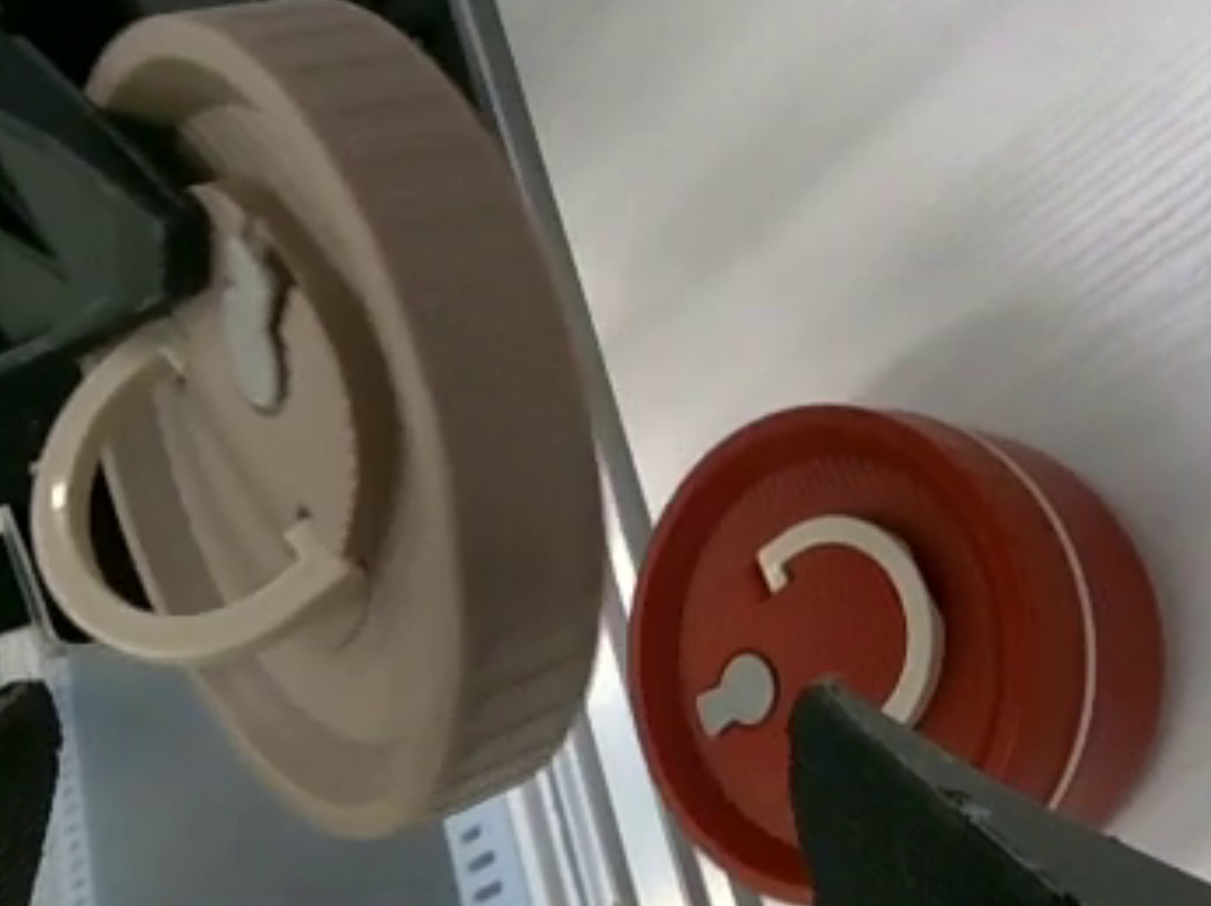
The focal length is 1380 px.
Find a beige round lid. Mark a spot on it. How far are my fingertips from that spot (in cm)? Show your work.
Where the fingertips would meet: at (416, 701), depth ~ 14.9 cm
Beige round lid: at (348, 442), depth ~ 16.3 cm
Forward = object depth - fingertip depth = 16.3 - 14.9 = 1.4 cm
Right of the fingertips ~ -0.9 cm
Down from the fingertips ~ -2.9 cm
Distance = sqrt(forward**2 + right**2 + down**2) = sqrt(1.4**2 + (-0.9)**2 + (-2.9)**2) = 3.3 cm
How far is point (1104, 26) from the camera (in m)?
0.33
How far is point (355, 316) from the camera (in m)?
0.16
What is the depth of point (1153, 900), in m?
0.09
